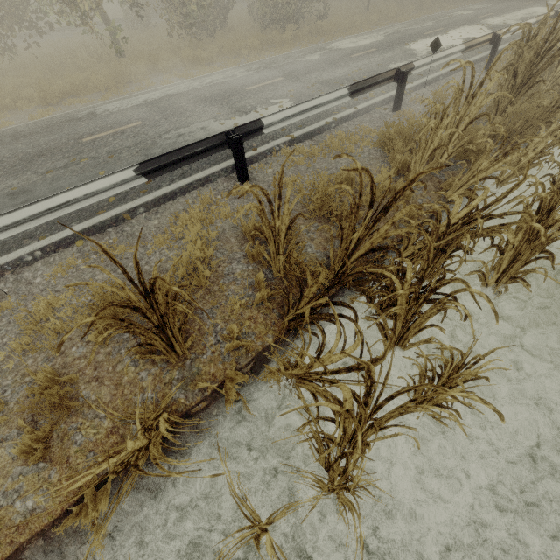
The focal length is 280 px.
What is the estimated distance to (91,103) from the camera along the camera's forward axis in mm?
10227

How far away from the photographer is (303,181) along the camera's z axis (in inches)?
216

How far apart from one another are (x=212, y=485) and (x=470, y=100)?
638 cm

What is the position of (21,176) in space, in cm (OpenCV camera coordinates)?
(-545, -219, 591)

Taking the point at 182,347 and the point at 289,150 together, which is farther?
the point at 289,150

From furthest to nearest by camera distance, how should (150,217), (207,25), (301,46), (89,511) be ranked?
(207,25), (301,46), (150,217), (89,511)

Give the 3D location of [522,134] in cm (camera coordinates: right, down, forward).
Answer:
(515, -309, 594)

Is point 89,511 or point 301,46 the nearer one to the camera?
point 89,511

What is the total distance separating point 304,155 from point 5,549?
267 inches

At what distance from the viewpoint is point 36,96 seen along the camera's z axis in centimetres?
1028

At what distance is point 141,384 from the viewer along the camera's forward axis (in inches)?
118

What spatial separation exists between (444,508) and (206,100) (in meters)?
10.3

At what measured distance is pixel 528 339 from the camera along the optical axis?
3.61 m

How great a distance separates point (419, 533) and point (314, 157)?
613 cm

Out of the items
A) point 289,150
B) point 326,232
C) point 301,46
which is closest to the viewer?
point 326,232

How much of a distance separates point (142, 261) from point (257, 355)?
2.38 meters

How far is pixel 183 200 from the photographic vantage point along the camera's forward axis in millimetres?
5258

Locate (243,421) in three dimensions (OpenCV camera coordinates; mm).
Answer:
(-394, 1532, 3035)

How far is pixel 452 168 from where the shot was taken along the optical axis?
217 inches

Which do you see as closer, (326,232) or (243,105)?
(326,232)

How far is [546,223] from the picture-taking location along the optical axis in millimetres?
3250

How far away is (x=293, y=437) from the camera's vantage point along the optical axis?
2984 mm

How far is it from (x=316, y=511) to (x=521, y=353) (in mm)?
3059
